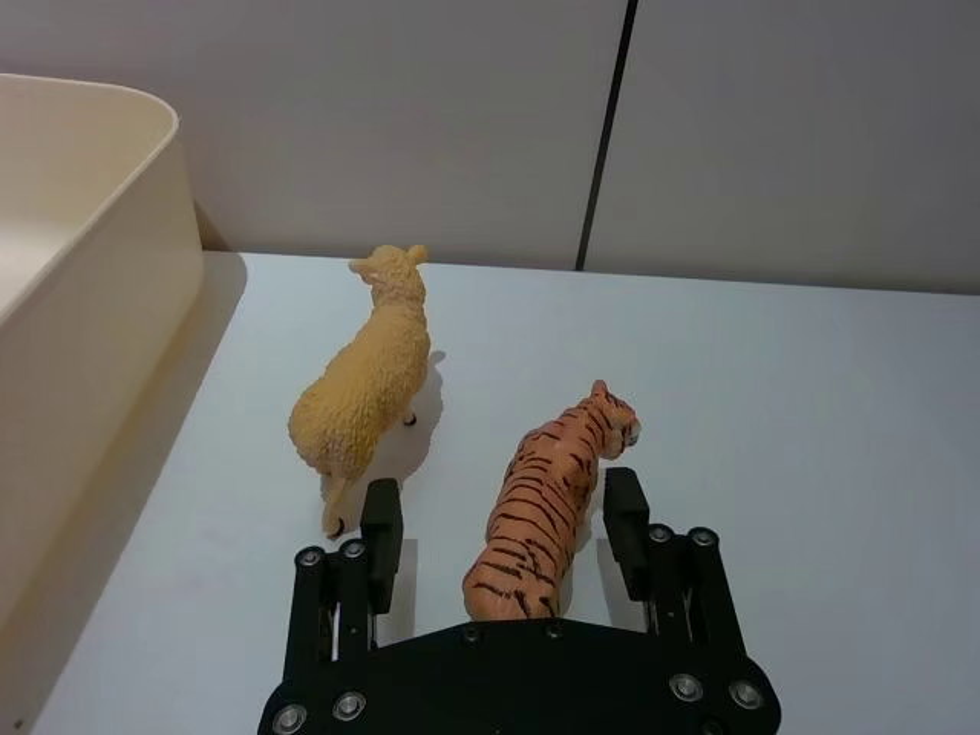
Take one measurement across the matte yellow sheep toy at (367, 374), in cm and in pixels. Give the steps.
Real size ≈ 9.2 cm
Opposite edges: (321, 494), (418, 246)
Size in the image = √((418 − 321)² + (494 − 246)²) = 266 px
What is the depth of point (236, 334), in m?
0.262
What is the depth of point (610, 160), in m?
0.280
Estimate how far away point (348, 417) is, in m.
0.170
